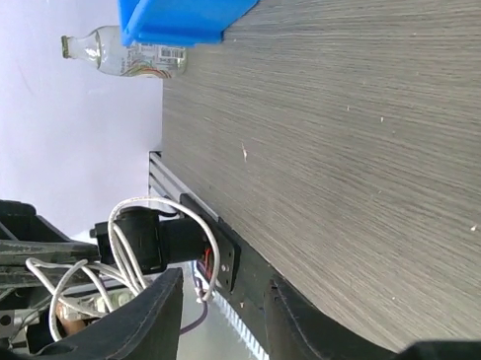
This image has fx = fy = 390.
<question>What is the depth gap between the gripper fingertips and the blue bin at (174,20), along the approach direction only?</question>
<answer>33.6 cm.</answer>
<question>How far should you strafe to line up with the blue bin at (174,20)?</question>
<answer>Left by 5.5 cm.</answer>
